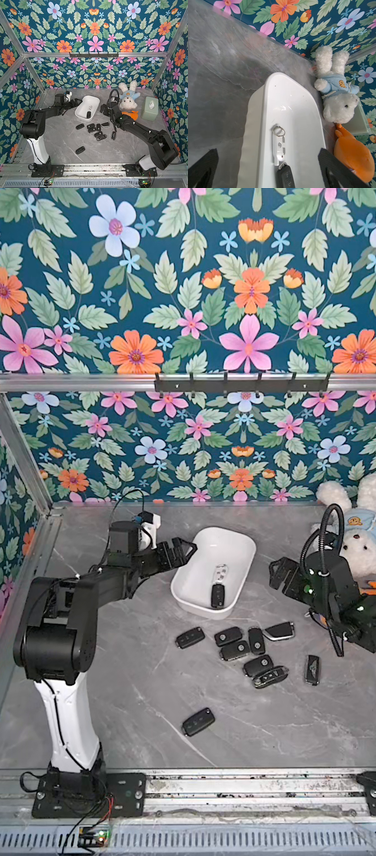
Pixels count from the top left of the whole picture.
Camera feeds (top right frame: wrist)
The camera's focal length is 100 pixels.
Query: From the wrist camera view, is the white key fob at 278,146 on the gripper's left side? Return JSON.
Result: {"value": false}
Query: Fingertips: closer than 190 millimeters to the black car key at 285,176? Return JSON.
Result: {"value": true}
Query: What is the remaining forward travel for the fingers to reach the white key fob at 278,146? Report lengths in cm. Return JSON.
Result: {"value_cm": 8.0}
